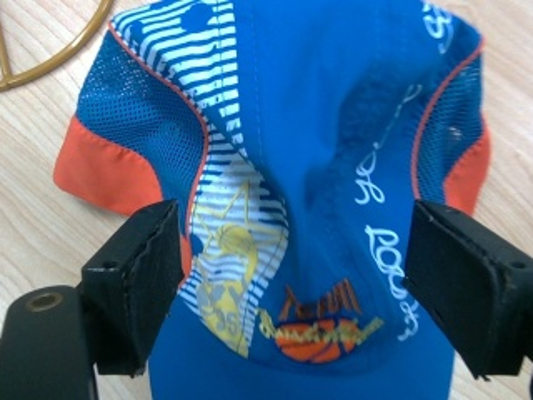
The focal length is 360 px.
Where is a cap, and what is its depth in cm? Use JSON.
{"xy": [283, 112], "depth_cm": 11.4}
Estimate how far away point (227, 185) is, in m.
0.127
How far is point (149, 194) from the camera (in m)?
0.171
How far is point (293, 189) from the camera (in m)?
0.114
